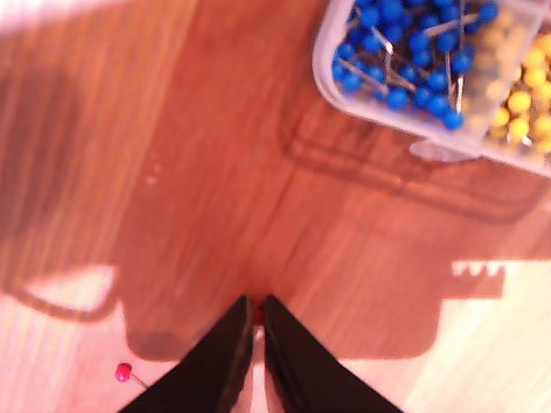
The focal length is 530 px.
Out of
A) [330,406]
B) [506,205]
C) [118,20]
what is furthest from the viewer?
[506,205]

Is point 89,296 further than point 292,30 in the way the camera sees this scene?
Yes

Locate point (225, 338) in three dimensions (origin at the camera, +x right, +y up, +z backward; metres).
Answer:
(-0.010, -0.026, -0.105)

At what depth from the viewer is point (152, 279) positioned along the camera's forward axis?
126 mm

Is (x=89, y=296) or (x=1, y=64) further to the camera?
(x=89, y=296)

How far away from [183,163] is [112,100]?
2.0 centimetres

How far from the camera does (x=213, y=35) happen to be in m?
0.105

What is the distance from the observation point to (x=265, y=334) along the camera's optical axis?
0.380 feet

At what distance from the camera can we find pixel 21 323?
12.9 cm

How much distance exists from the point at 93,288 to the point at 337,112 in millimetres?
71

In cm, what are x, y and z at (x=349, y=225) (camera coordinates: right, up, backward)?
(1.7, -0.4, -12.4)

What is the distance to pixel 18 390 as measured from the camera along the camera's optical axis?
13.7cm

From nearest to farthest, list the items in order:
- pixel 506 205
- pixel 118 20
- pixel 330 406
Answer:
pixel 330 406 < pixel 118 20 < pixel 506 205

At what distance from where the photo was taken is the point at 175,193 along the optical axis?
11.8 centimetres

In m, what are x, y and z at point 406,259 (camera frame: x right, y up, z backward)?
(0.031, -0.013, -0.128)

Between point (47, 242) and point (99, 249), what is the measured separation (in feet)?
0.040

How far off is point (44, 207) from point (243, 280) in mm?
49

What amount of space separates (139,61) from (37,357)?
0.264 ft

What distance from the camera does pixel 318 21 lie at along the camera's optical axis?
0.106 meters

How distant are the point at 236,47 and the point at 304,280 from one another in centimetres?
5.7

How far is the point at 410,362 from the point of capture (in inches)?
5.52

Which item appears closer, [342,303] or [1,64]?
[1,64]

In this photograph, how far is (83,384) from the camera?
0.137m
